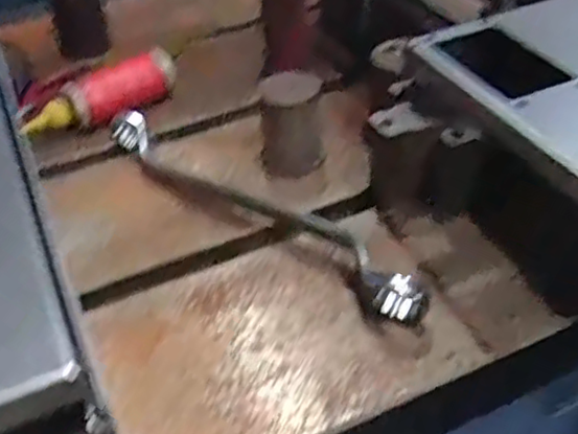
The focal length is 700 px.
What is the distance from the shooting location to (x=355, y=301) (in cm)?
41.4

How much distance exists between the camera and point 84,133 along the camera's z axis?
0.552 metres

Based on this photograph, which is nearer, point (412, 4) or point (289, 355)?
point (289, 355)

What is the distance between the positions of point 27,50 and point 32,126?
0.673 ft

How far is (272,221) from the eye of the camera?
0.469 metres

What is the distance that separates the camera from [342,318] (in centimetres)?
40.9

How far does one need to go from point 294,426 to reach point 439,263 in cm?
14.7

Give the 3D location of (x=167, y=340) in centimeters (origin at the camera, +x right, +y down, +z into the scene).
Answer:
(-7.1, 7.3, 40.6)

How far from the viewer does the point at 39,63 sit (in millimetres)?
746

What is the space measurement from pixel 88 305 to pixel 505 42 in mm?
299

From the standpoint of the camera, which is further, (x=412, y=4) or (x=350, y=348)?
(x=412, y=4)

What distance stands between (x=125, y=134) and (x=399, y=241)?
0.786 feet

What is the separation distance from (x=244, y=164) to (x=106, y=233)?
118 millimetres

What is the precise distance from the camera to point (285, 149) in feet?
1.703

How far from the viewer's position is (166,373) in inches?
15.25

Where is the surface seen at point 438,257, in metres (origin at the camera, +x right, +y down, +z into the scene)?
(0.095, 0.026, 0.447)

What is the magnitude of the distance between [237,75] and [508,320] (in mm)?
433

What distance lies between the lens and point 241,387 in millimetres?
379

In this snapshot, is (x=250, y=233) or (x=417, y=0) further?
(x=417, y=0)

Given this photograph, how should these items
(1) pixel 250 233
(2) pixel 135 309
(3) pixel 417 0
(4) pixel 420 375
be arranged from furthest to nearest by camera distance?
(3) pixel 417 0
(1) pixel 250 233
(2) pixel 135 309
(4) pixel 420 375

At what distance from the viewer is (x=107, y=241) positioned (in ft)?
1.574

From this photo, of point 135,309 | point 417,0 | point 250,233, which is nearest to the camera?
point 135,309

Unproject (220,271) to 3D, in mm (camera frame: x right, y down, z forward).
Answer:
(-45, 35, 448)
